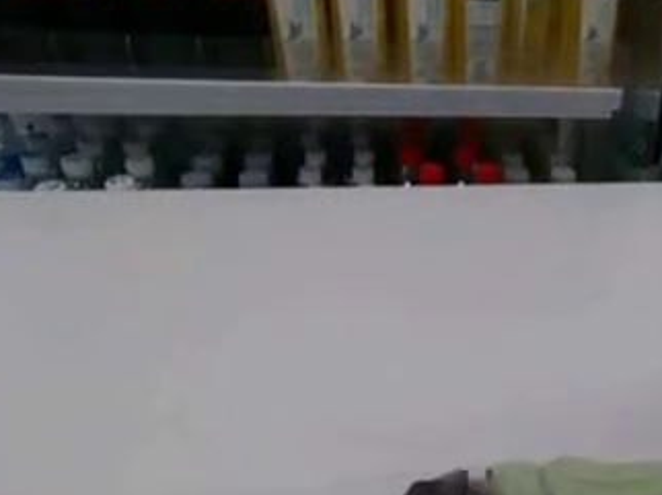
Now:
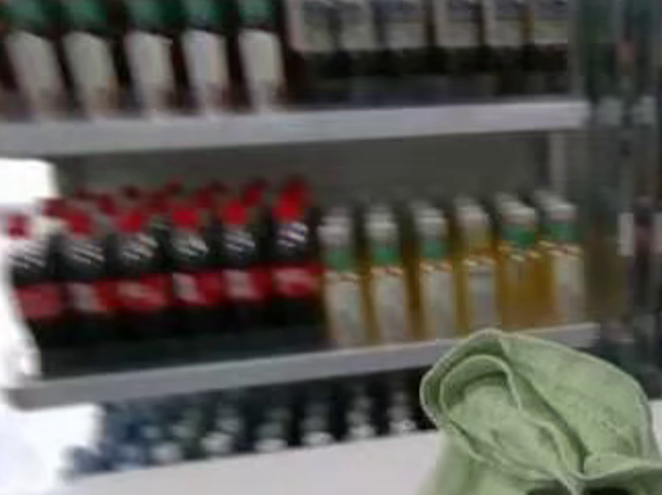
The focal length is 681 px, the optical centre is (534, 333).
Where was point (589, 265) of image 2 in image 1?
[619, 7]
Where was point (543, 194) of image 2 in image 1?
out of view
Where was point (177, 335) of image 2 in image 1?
[49, 26]
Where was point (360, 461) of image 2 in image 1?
[319, 219]
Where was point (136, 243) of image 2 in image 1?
out of view
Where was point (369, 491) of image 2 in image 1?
[333, 268]
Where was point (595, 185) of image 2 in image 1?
out of view
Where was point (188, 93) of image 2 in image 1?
out of view
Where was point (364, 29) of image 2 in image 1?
out of view
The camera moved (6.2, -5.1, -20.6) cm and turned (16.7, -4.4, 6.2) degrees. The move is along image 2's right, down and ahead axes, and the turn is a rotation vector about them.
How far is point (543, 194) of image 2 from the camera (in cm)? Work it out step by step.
In image 1: out of view, so can't triangulate
Estimated depth ≈ 120.7 cm
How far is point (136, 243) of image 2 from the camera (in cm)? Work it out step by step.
In image 1: out of view, so can't triangulate
Estimated depth ≈ 96.7 cm
